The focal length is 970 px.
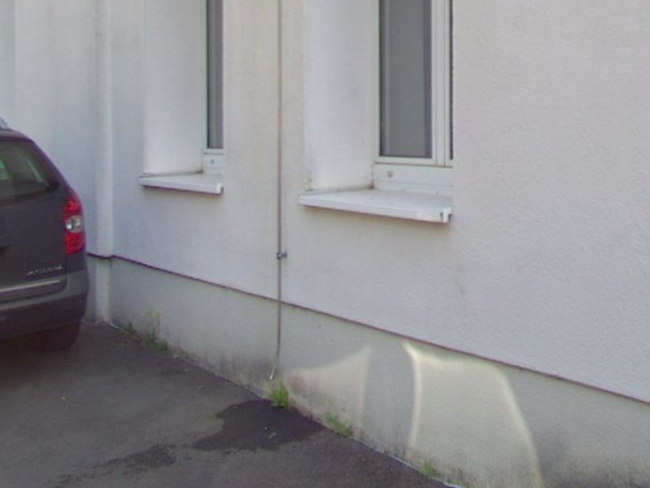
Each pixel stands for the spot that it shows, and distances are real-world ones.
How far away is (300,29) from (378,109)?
1.82 ft

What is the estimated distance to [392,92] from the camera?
16.4ft

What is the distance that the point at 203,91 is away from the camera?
657 cm

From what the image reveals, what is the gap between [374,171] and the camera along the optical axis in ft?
16.4

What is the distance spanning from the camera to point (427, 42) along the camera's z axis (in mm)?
4397

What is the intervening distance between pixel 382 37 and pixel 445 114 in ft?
2.23

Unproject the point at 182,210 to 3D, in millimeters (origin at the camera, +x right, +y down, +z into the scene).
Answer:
(-820, -207, 5992)

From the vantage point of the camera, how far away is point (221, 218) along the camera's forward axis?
18.2ft

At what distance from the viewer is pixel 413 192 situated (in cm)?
472

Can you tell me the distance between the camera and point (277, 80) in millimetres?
4865

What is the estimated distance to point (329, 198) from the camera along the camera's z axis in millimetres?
4580

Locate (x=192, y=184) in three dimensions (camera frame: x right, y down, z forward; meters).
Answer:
(-0.85, -0.40, 6.68)

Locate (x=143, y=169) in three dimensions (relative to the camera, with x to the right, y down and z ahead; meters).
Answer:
(-1.13, -0.48, 6.51)

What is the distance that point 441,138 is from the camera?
14.7ft
